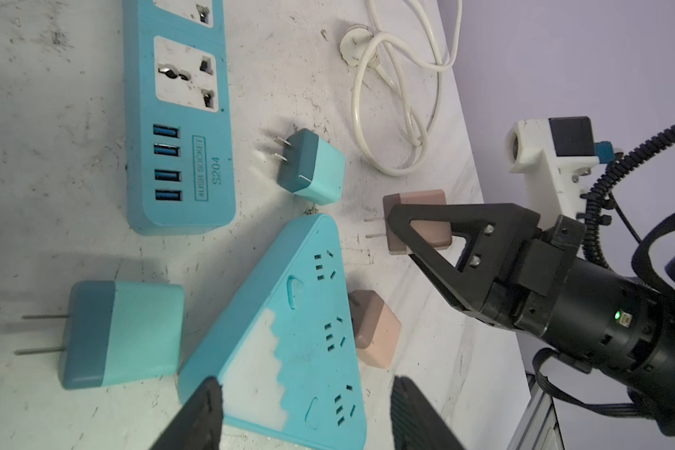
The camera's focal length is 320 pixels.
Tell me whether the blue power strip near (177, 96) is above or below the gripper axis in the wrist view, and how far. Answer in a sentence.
To line the gripper up with the blue power strip near (177, 96) in its own frame, it must move 2.5 inches up.
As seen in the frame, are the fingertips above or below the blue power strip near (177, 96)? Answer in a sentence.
The fingertips appear below the blue power strip near (177, 96) in the frame.
